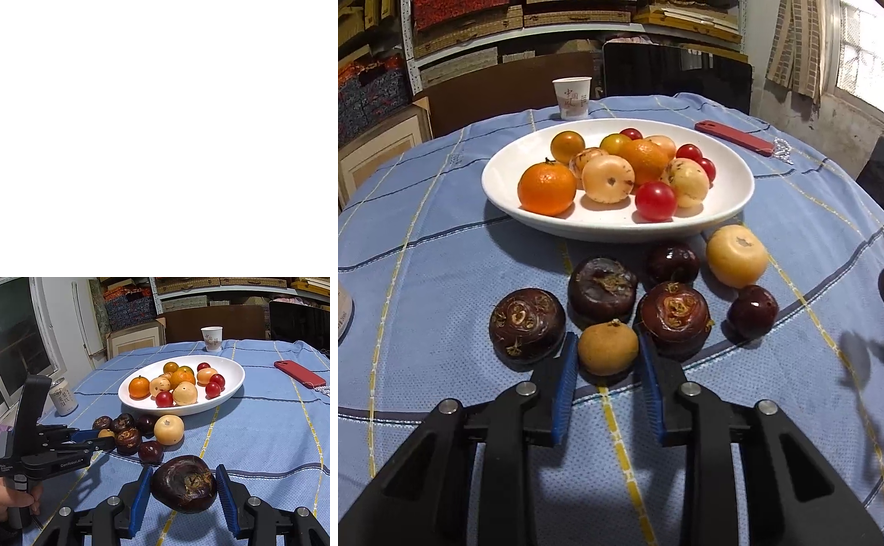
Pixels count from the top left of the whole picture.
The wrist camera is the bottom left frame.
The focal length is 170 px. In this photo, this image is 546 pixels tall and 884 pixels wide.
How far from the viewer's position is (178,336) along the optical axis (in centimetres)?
135.4

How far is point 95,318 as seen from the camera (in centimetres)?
145.6

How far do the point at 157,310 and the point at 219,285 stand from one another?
58.2 cm

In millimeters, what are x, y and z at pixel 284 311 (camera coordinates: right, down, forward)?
(821, -750, 841)

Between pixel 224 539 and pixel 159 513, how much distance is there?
0.071 metres

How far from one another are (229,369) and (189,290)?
1.194 metres

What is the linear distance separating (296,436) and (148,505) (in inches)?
8.39

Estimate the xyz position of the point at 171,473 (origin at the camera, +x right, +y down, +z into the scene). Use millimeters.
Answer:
(4, 39, 102)

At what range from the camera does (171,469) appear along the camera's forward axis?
0.341ft

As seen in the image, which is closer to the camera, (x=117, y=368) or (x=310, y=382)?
(x=310, y=382)

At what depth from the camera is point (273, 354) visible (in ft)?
1.470

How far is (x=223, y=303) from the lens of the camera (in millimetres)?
1134

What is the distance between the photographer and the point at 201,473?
10.2cm

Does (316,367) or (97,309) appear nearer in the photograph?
(316,367)

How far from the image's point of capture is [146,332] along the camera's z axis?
55.16 inches

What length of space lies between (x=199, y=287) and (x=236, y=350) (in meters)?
0.983

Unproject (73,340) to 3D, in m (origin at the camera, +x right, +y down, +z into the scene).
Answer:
(-0.856, -0.660, 1.321)

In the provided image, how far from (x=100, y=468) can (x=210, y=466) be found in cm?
15.5

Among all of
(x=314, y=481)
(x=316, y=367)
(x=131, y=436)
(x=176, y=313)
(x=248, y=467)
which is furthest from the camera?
(x=176, y=313)

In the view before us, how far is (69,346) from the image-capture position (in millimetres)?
1297

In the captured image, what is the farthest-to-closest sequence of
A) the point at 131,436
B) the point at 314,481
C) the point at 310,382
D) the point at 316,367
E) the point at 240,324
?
the point at 240,324 > the point at 316,367 > the point at 310,382 > the point at 131,436 > the point at 314,481

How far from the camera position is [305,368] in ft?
1.049

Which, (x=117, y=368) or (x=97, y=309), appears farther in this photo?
(x=97, y=309)
